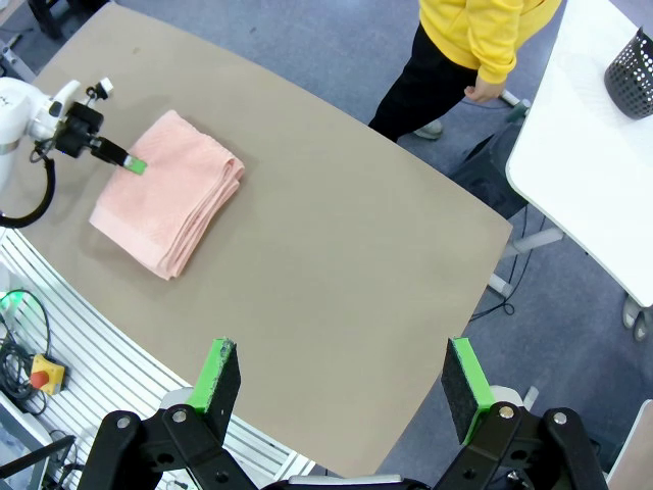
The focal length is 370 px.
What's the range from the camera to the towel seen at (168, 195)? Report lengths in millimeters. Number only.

600

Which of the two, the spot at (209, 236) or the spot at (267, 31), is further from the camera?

spot at (267, 31)

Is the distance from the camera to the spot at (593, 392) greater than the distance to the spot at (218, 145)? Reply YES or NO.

YES

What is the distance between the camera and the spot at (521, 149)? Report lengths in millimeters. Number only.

749

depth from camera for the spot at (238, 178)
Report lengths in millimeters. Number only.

653

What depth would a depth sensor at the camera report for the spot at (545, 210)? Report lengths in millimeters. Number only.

733

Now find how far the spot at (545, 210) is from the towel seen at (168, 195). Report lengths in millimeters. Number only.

779

